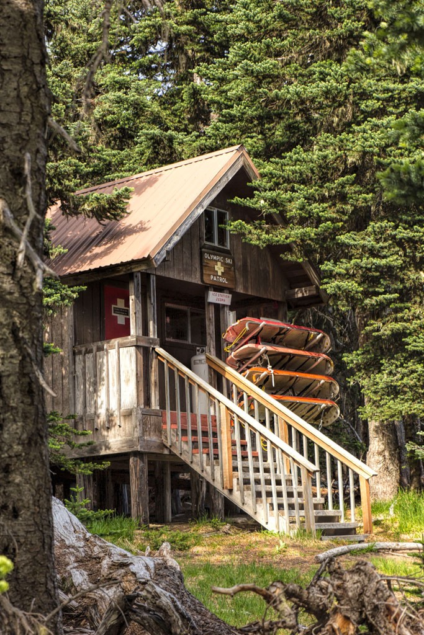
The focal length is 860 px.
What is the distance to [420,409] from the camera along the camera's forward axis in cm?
1462

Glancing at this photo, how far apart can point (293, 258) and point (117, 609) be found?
38.8 feet

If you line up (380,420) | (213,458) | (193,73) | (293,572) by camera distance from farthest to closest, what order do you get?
(193,73), (380,420), (213,458), (293,572)

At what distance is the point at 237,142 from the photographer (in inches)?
741

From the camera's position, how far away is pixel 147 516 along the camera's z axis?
12.7 metres

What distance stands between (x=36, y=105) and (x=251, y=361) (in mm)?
10143

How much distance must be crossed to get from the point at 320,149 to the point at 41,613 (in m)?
13.4

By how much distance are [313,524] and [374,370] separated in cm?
476

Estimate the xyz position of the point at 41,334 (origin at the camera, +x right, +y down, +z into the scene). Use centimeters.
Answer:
(-89, 9, 443)

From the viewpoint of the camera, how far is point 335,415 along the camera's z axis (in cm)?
1570

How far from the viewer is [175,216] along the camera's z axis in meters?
13.5

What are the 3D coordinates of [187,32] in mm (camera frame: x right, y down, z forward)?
(-611, -7021, 21047)

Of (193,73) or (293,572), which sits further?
(193,73)

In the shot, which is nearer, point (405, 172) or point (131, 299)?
point (405, 172)

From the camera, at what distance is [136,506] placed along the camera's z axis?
12648 mm

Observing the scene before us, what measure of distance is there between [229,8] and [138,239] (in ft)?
35.0

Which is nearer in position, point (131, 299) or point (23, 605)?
point (23, 605)

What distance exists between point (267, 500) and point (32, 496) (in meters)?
8.40

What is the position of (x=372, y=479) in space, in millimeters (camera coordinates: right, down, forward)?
(3175, 3218, 16953)

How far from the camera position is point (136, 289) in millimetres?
13328

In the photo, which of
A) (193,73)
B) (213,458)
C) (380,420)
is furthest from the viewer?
(193,73)

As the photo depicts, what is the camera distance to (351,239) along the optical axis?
15445mm

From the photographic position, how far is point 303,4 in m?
17.6
